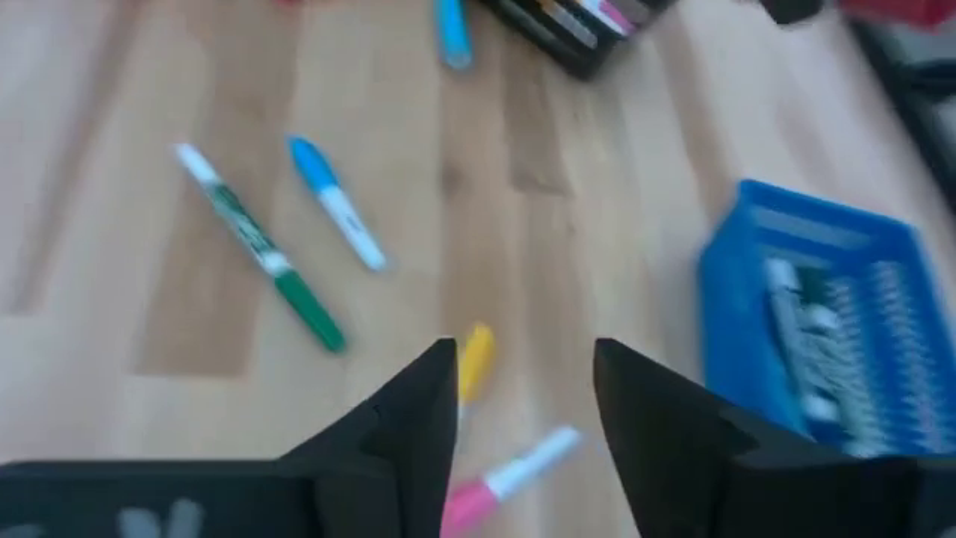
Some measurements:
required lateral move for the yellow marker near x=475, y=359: Left
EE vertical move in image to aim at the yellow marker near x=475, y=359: Down
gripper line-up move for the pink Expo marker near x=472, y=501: 1 cm left / 10 cm down
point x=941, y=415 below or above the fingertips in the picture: Below
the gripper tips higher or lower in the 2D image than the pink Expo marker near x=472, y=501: Higher
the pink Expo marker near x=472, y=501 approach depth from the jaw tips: 6 cm
